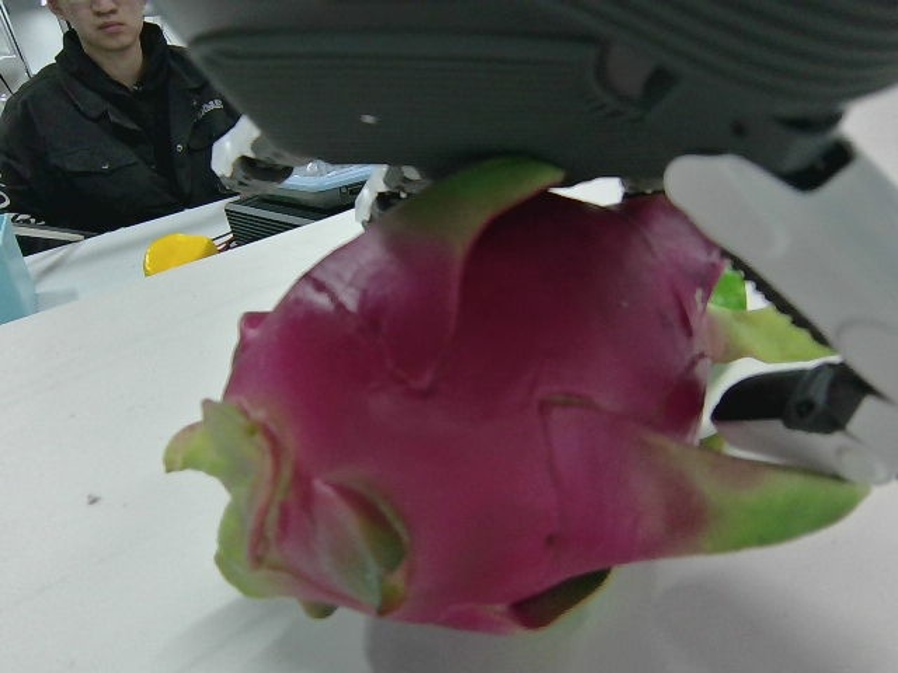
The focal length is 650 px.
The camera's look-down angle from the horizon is 26 degrees.
